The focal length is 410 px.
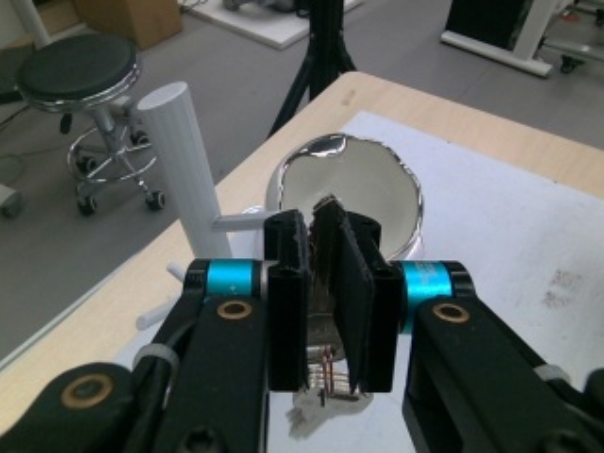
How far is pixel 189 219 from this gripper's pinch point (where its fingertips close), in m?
0.091

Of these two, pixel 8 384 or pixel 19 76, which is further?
pixel 19 76

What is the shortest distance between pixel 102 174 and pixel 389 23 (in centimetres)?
167.0

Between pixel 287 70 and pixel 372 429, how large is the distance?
5.919 ft

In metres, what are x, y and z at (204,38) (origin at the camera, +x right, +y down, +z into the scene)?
(-0.507, -0.976, 2.084)

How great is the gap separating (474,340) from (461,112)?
598 millimetres

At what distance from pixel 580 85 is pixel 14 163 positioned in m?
2.305

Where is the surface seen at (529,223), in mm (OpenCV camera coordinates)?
(239, -3, 444)

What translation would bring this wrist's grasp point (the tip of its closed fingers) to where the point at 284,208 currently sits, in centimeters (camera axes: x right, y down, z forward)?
(-1.9, -2.1, 21.5)

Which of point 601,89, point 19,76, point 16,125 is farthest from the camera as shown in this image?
point 601,89

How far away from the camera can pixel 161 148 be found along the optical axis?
156 mm

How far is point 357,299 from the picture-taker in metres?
0.084

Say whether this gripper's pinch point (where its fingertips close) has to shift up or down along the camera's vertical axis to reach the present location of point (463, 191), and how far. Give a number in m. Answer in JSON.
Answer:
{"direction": "up", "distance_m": 0.046}

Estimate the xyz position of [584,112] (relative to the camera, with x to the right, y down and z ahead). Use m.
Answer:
(1.111, -0.452, 1.670)

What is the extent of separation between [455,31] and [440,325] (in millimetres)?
2235

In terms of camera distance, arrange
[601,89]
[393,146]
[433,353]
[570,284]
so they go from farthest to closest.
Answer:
[601,89] → [393,146] → [570,284] → [433,353]

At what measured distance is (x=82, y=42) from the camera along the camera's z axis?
112.8 cm

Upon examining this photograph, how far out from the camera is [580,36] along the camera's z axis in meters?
2.008

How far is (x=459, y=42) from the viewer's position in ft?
6.379

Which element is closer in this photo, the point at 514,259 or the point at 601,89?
the point at 514,259

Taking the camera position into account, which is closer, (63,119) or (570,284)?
(570,284)

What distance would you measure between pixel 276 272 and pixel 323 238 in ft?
0.115

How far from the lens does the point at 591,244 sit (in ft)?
1.399

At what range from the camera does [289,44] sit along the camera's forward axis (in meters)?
2.019

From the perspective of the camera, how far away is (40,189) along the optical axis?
137.1 cm

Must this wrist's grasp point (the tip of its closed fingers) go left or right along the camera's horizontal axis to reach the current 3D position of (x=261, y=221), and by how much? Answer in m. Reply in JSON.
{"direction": "left", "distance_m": 0.021}

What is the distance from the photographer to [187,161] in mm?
161
